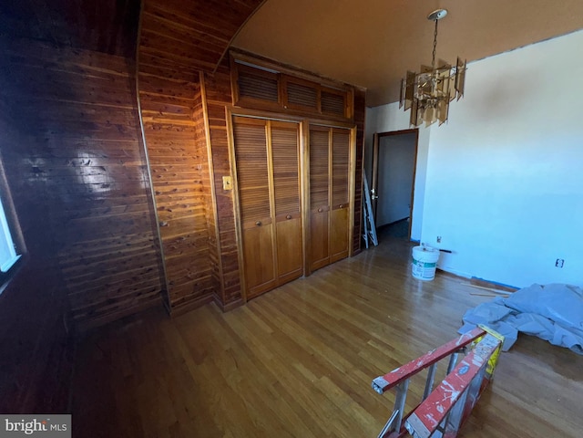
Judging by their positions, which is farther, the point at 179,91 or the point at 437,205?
the point at 437,205

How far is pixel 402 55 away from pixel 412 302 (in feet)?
8.85

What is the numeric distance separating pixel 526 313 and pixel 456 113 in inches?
93.4

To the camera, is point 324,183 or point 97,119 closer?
point 97,119

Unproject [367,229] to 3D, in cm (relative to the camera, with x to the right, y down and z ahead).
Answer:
(144, 20, 427)

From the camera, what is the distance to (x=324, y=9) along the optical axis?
1700 millimetres

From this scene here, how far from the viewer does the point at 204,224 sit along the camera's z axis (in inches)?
97.0

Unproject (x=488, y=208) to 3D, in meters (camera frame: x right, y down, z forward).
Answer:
(2.46, -0.13, 2.82)

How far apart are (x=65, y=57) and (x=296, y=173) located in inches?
89.5

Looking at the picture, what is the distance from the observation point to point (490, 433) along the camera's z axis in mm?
1269

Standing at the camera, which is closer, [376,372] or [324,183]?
[376,372]

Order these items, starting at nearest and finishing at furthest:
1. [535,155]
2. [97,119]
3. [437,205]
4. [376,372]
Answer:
[376,372] < [97,119] < [535,155] < [437,205]

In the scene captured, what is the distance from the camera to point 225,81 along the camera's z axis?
2131 mm

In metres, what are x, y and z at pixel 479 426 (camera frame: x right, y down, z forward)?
(1.09, 1.20, 1.30)

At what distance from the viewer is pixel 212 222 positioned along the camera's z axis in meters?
2.33

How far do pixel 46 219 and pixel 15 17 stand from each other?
141cm

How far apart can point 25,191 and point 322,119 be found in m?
2.89

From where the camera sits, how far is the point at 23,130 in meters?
1.75

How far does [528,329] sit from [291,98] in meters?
3.20

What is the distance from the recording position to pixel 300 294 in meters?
2.76

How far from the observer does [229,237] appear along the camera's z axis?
2.38 metres

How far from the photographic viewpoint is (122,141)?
2.13 m

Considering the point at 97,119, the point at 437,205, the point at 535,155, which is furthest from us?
the point at 437,205
